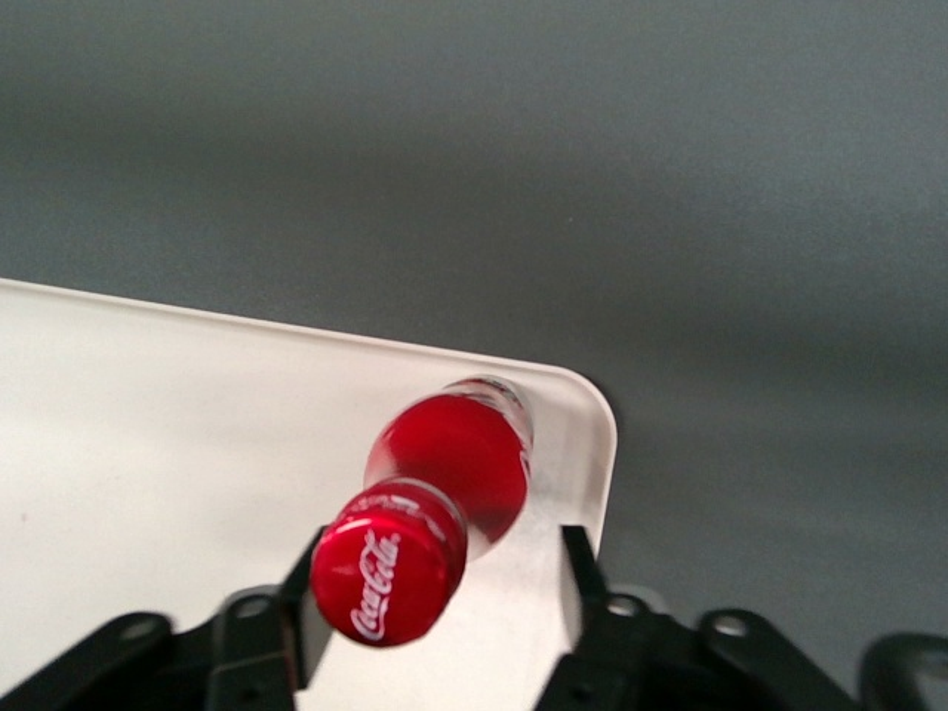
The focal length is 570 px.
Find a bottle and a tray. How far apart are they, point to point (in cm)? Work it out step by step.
Bottle: pixel (442, 495), depth ≈ 12.5 cm
Tray: pixel (182, 445), depth ≈ 28.4 cm
Offset in the image plane ≈ 14.1 cm
Depth offset = 28.4 − 12.5 = 15.9 cm
Total distance = √(offset in the image plane² + depth offset²) = √(14.1² + 15.9²) = 21.3 cm
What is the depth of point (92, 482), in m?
0.288
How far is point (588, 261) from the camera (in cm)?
26.8
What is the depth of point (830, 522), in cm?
26.2
